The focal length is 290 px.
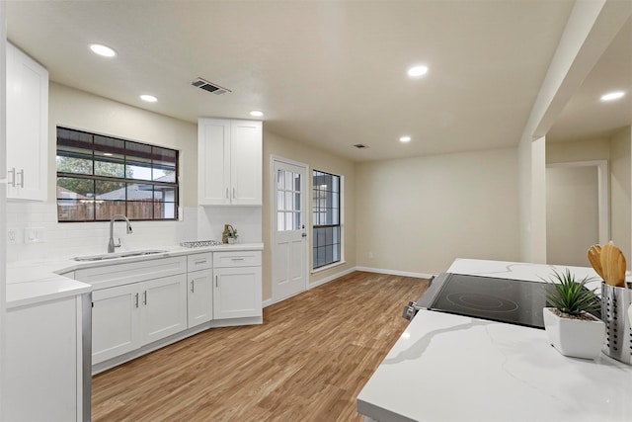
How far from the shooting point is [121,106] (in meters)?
2.98

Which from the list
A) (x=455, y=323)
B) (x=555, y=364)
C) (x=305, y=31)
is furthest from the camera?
(x=305, y=31)

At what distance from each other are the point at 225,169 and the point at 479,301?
2961mm

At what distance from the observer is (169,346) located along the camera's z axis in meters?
2.79

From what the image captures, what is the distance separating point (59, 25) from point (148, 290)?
2.05 metres

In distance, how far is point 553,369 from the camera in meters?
0.72

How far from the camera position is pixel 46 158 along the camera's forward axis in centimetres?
223

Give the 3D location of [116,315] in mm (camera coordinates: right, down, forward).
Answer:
(-1667, 873, 2412)

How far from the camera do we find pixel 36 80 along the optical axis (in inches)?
83.5

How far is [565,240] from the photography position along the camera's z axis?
5.34 metres

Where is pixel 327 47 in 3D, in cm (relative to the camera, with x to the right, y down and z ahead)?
(8, -112, 199)

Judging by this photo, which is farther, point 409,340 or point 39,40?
point 39,40

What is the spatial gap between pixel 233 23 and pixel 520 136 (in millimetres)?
4261

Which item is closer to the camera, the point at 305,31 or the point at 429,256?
the point at 305,31

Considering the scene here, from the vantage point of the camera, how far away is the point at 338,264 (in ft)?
18.9

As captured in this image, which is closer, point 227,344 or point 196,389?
point 196,389

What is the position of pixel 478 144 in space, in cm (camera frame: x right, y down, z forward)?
(267, -109, 475)

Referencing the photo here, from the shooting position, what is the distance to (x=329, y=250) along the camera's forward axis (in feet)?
19.0

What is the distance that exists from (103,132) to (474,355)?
11.3 ft

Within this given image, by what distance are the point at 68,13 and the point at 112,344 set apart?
2347 millimetres

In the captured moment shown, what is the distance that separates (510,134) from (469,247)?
2.07m

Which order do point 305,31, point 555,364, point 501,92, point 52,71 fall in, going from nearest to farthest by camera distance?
point 555,364
point 305,31
point 52,71
point 501,92

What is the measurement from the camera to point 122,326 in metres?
2.45
